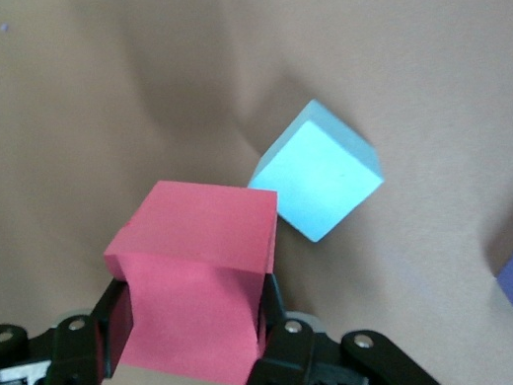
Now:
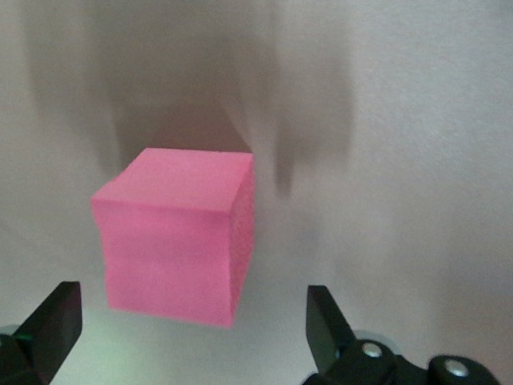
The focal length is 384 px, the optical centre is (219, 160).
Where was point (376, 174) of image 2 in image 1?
hidden
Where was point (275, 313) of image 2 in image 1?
out of view
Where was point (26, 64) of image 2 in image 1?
[96, 286]
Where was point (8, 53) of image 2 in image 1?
[87, 282]
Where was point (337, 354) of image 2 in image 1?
on the gripper
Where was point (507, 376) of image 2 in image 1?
out of view
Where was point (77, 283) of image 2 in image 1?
on the gripper
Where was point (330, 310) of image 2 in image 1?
on the gripper
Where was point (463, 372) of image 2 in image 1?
on the gripper
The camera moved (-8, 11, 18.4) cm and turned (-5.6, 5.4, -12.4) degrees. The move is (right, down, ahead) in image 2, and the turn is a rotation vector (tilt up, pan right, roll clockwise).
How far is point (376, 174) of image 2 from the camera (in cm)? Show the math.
Same point in image 1: hidden, so can't triangulate
Depth by eye ≈ 18.2 cm
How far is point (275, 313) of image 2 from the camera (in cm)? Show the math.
Same point in image 1: out of view, so can't triangulate
Depth by eye ≈ 22.9 cm
